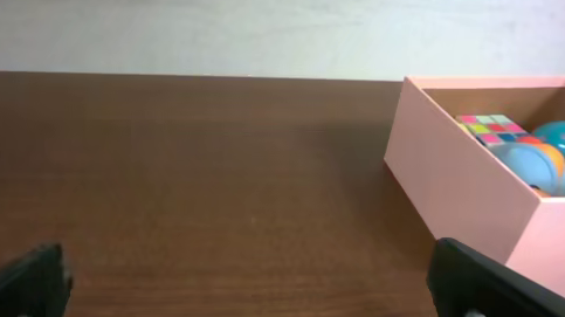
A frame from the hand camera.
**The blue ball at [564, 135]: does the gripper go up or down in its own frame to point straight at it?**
down

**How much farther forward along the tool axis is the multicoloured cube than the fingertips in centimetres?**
26.7 centimetres

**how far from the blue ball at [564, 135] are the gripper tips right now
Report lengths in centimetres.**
39.0 centimetres

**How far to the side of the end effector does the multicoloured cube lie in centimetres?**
right by 24.2 centimetres

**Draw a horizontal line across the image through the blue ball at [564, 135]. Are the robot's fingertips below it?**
yes

